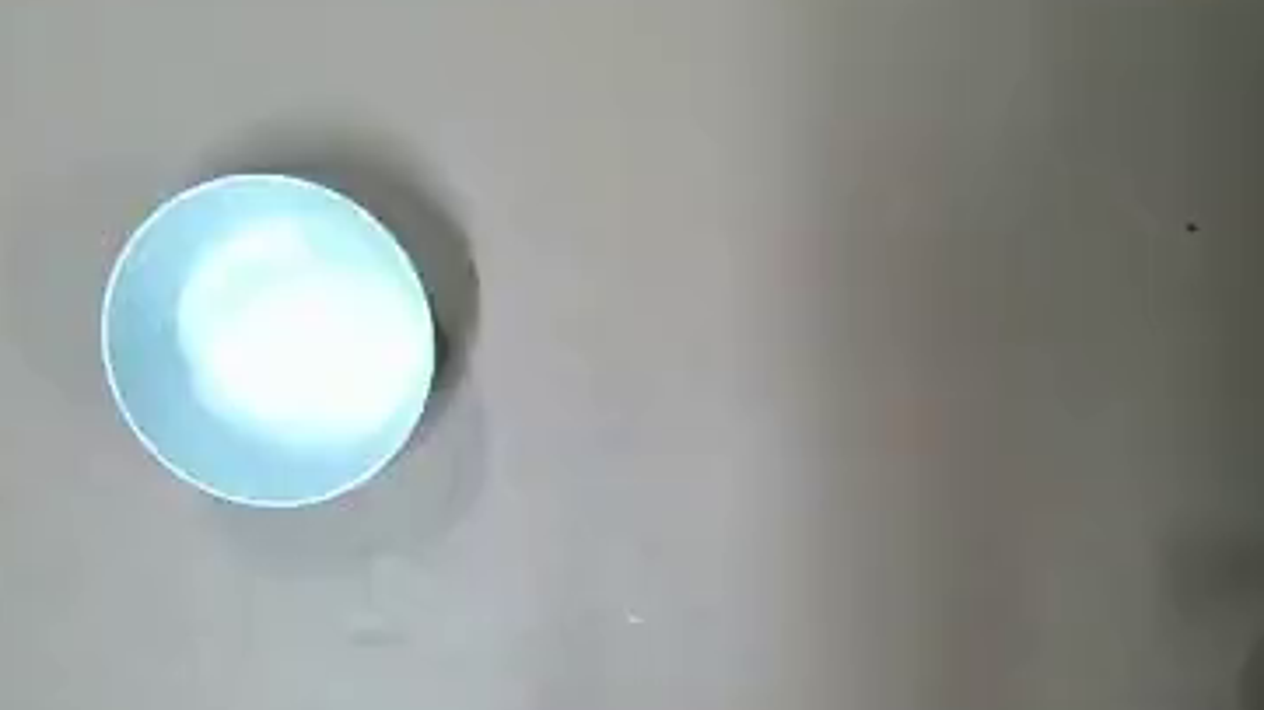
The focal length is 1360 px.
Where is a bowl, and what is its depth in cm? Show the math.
Pixel: (271, 337)
Endpoints: (103, 341), (435, 341)
Apparent size = 435 - 103 = 332 px
Actual size ≈ 12.2 cm
Distance = focal length * actual size / apparent size = 1360 * 12.2 / 332 = 50.0 cm
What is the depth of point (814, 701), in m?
0.565
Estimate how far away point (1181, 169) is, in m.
0.529
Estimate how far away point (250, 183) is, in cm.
49.3
